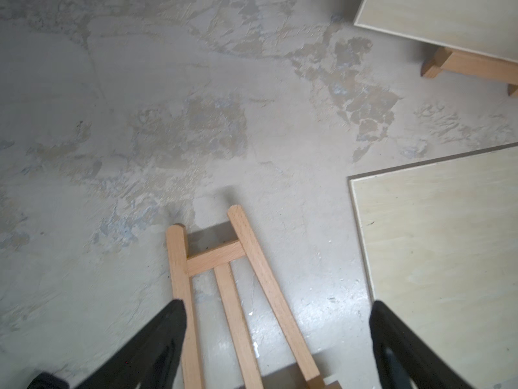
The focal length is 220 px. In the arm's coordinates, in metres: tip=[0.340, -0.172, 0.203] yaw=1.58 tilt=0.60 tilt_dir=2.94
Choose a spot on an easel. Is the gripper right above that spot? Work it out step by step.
Easel: at (215, 258)
Going straight down, the gripper lands at: (261, 253)
Error right in the image ≈ -0.050 m
Error up in the image ≈ -0.004 m
Image right, in the arm's axes = (cos(yaw), sin(yaw)) = (cos(1.58), sin(1.58)) = (-0.009, 1.000)
Image up, in the arm's axes = (-sin(yaw), cos(yaw)) = (-1.000, -0.009)
Move = error right × image right + error up × image up = -0.050 × (-0.009, 1.000) + (-0.004) × (-1.000, -0.009) = (0.004, -0.050) m
Target = tip + move = (0.340, -0.172) + (0.004, -0.050) = (0.344, -0.222) m
Length of the move = √(0.004² + (-0.050)²) = 0.050 m
Lined up (within 0.02 m)? 0.050 ≥ 0.02, so no
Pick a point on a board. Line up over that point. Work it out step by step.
Board: at (481, 227)
Going straight down, the gripper lands at: (261, 253)
Error right in the image ≈ 0.324 m
Error up in the image ≈ 0.022 m
Image right, in the arm's axes = (cos(yaw), sin(yaw)) = (cos(1.58), sin(1.58)) = (-0.009, 1.000)
Image up, in the arm's axes = (-sin(yaw), cos(yaw)) = (-1.000, -0.009)
Move = error right × image right + error up × image up = 0.324 × (-0.009, 1.000) + 0.022 × (-1.000, -0.009) = (-0.025, 0.324) m
Target = tip + move = (0.340, -0.172) + (-0.025, 0.324) = (0.315, 0.152) m
Length of the move = √((-0.025)² + 0.324²) = 0.325 m
Lined up to begin with (within 0.02 m)? 0.325 ≥ 0.02, so no
